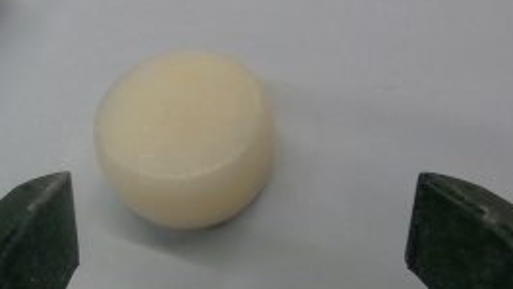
The width of the soap bar is 6.2 centimeters.
